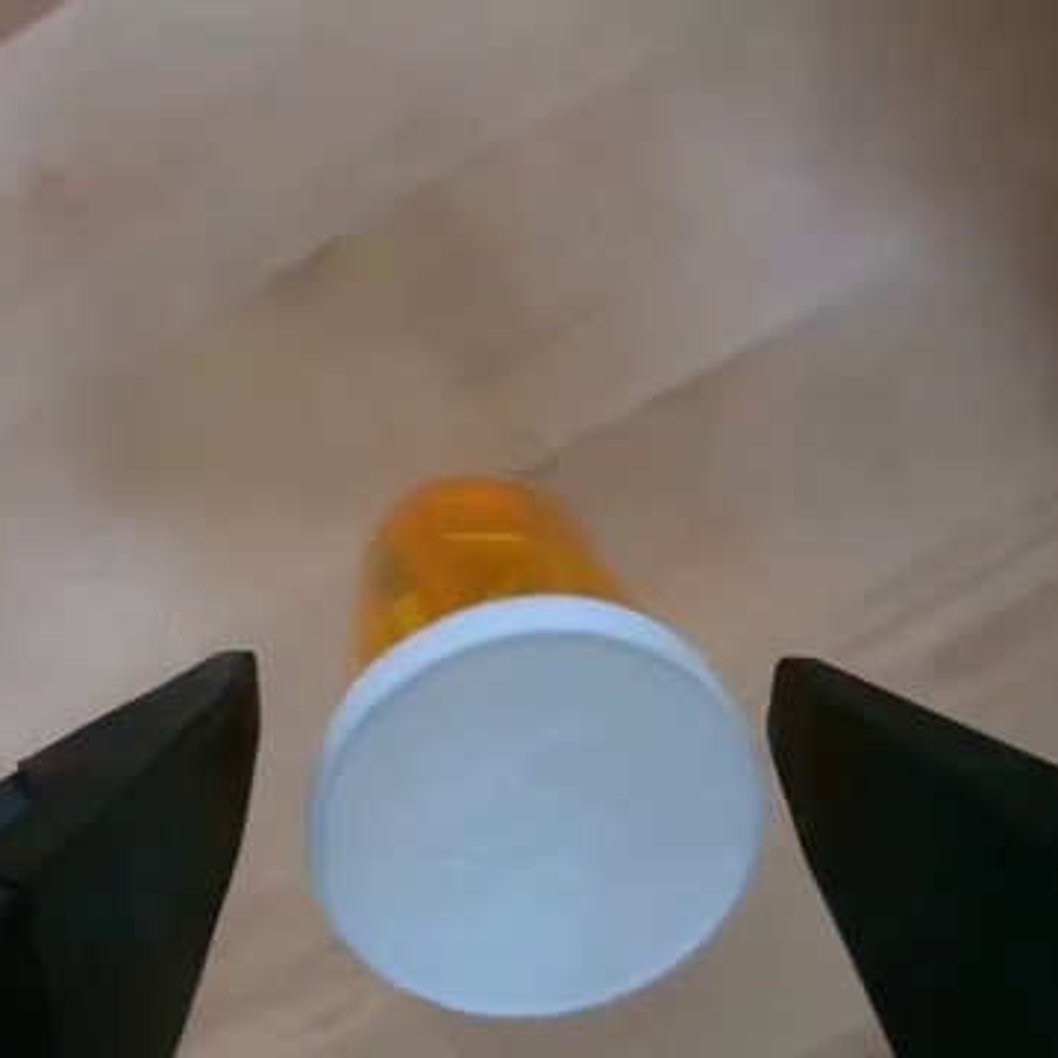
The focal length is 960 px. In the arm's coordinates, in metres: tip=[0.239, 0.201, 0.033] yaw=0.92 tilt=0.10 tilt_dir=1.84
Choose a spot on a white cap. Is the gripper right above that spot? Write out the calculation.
White cap: at (530, 792)
Where the gripper would land: (535, 702)
Offset right in the image ≈ -0.004 m
Offset up in the image ≈ 0.001 m
Image right, in the arm's axes = (cos(yaw), sin(yaw)) = (cos(0.92), sin(0.92)) = (0.606, 0.796)
Image up, in the arm's axes = (-sin(yaw), cos(yaw)) = (-0.796, 0.606)
Move = offset right × image right + offset up × image up = -0.004 × (0.606, 0.796) + 0.001 × (-0.796, 0.606) = (-0.003, -0.003) m
Target = tip + move = (0.239, 0.201) + (-0.003, -0.003) = (0.236, 0.198) m
Distance to move = √((-0.003)² + (-0.003)²) = 0.004 m
Lined up (within 0.02 m)? 0.004 < 0.02, so yes
